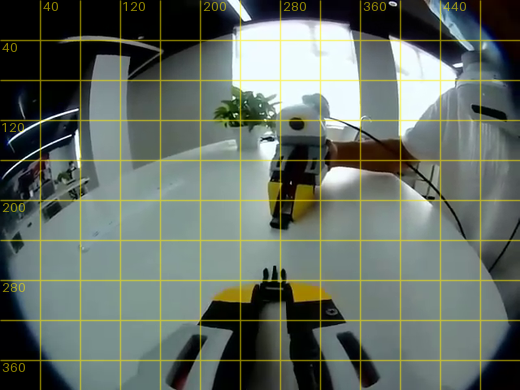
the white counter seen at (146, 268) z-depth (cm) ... 14.3
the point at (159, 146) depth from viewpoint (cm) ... 230.1
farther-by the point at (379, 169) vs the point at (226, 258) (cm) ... 19.3
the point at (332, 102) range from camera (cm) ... 179.0
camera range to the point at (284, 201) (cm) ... 25.9
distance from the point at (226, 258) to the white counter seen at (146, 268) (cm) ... 9.4
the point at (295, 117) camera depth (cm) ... 23.8
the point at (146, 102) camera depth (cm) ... 200.1
